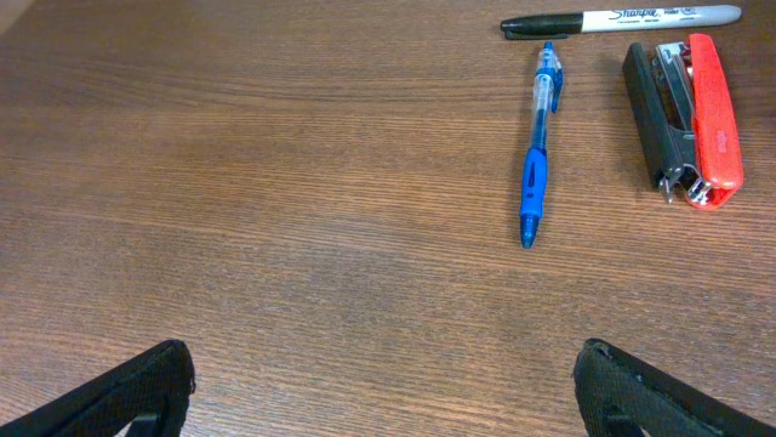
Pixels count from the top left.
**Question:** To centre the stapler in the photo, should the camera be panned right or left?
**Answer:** right

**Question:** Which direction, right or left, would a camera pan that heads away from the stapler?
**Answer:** left

